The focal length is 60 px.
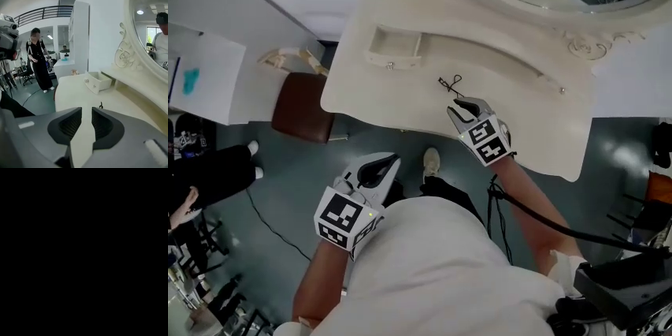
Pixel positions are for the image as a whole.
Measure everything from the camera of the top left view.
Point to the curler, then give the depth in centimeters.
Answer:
[101, 105], 21.3 centimeters

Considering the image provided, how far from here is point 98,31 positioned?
0.54 m

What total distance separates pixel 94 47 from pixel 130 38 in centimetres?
58.8

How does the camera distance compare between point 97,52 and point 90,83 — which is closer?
point 90,83

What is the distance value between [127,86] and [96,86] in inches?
9.03

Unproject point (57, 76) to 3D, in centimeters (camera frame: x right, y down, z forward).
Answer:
(-49.6, -12.9, 100.2)

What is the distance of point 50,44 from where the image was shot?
119.57 inches

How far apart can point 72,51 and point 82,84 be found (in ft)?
4.68

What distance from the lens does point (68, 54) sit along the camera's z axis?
203.2cm

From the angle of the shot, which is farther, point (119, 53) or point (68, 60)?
point (68, 60)

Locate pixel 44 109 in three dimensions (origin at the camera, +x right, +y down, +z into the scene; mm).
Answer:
(-851, 550, 1019)

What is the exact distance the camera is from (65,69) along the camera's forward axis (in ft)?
3.20

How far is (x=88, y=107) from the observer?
22.6cm

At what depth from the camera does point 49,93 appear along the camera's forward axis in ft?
4.74

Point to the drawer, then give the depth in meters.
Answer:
(96, 82), 0.272 meters

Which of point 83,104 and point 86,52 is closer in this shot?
point 83,104

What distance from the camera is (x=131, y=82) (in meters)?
0.21

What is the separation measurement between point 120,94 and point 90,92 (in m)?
0.18

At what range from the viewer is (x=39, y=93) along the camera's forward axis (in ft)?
4.72
